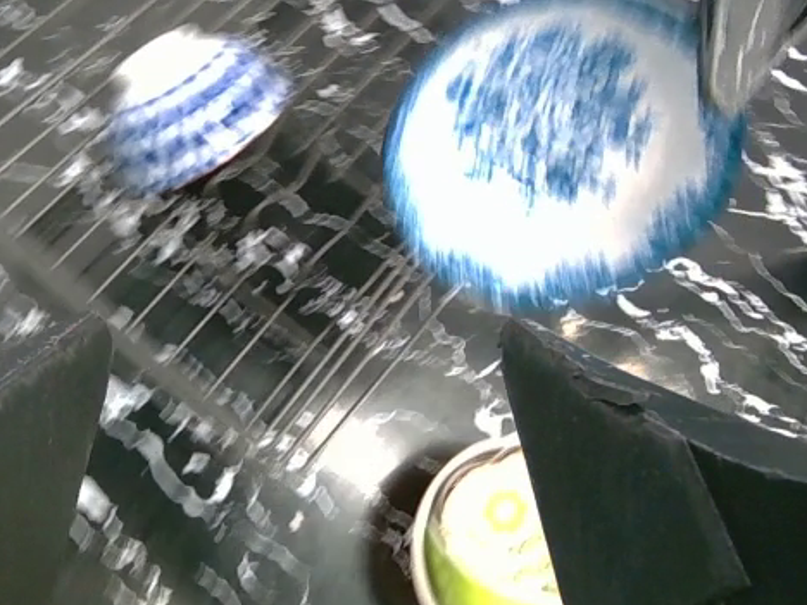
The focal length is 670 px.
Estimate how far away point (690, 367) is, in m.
0.471
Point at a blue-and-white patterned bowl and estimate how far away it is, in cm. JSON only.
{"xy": [197, 95], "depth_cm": 35.5}
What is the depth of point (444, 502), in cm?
34.8
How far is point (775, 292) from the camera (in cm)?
50.4
